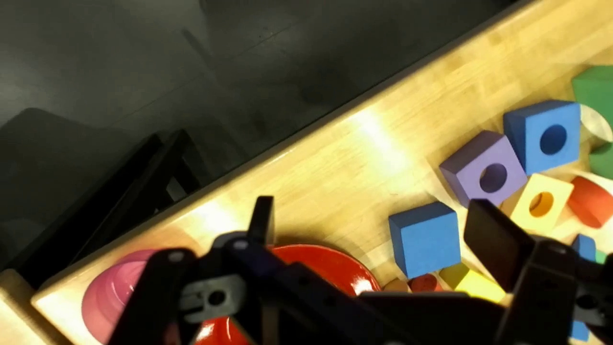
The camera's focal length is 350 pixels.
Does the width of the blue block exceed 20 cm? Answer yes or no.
no
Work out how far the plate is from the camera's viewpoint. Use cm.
~44.5 cm
